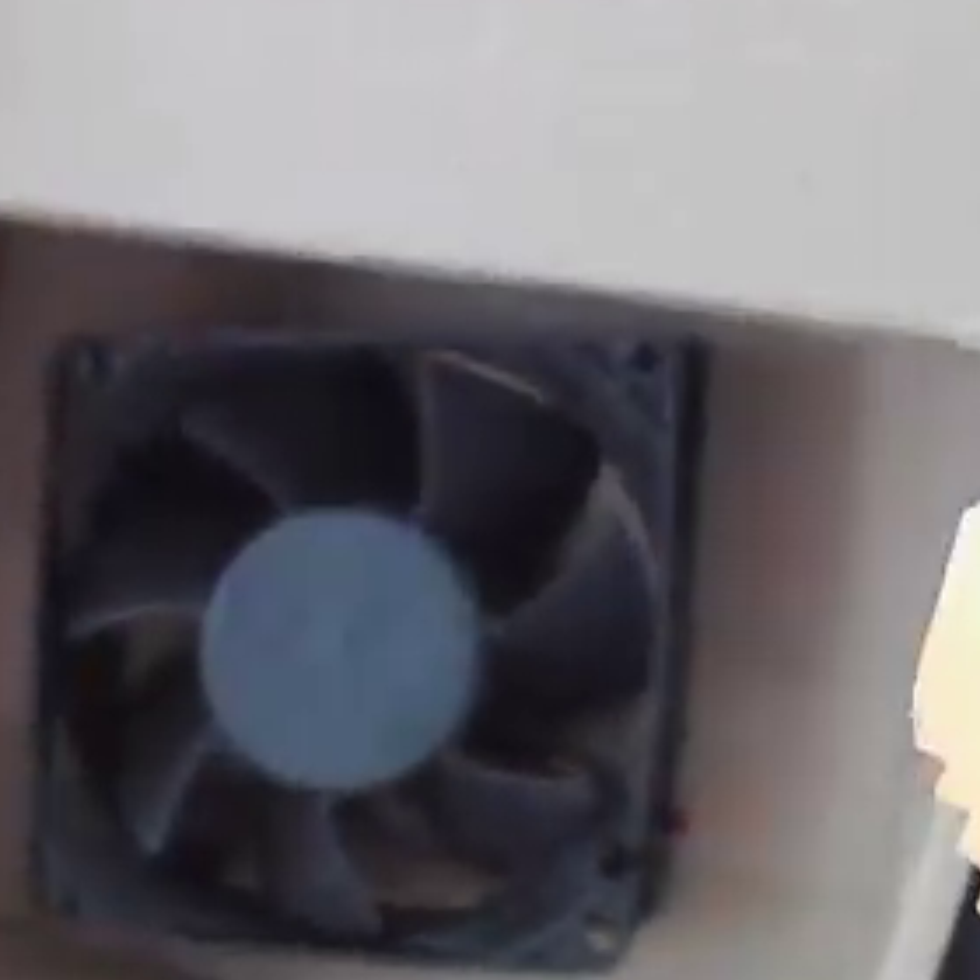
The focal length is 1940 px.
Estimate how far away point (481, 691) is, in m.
0.250
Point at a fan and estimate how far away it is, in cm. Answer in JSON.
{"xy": [362, 579], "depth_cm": 25.0}
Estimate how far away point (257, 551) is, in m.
0.254
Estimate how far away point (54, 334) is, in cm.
31.8
